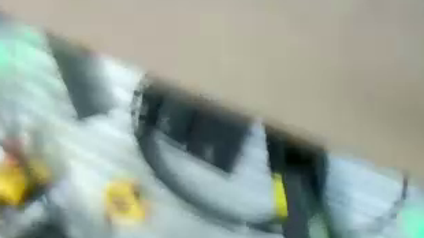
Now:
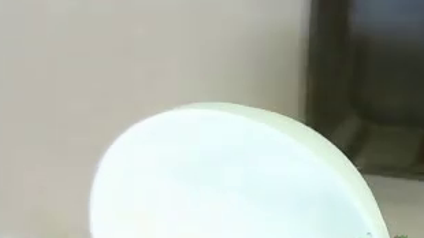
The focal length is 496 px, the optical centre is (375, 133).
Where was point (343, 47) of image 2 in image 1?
out of view
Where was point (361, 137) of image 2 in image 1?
out of view
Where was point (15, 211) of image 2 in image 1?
out of view
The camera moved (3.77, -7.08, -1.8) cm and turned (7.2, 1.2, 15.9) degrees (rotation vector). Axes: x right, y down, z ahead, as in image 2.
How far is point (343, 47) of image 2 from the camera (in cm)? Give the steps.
Same point in image 1: out of view, so can't triangulate
Estimated depth ≈ 26.3 cm
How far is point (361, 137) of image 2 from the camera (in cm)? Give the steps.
Same point in image 1: out of view, so can't triangulate
Estimated depth ≈ 27.7 cm
